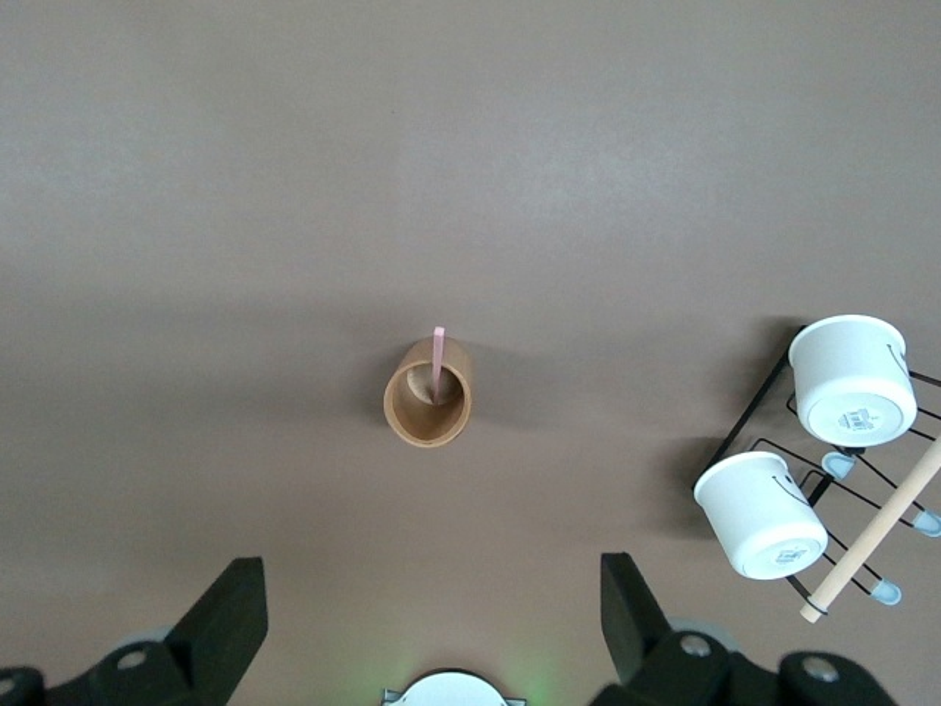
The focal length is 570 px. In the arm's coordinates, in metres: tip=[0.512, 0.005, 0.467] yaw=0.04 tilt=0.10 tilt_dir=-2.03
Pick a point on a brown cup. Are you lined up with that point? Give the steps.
Brown cup: pixel (422, 422)
Going straight down, the gripper lands at: (479, 323)
Gap right in the image ≈ -0.056 m
Gap up in the image ≈ -0.089 m
Image right, in the arm's axes = (cos(yaw), sin(yaw)) = (cos(0.04), sin(0.04)) = (0.999, 0.040)
Image up, in the arm's axes = (-sin(yaw), cos(yaw)) = (-0.040, 0.999)
Move = gap right × image right + gap up × image up = -0.056 × (0.999, 0.040) + (-0.089) × (-0.040, 0.999) = (-0.052, -0.091) m
New position = tip + move = (0.512, 0.005) + (-0.052, -0.091) = (0.460, -0.086) m
Length of the move = √((-0.052)² + (-0.091)²) = 0.105 m
Lined up (within 0.02 m)? 0.105 ≥ 0.02, so no
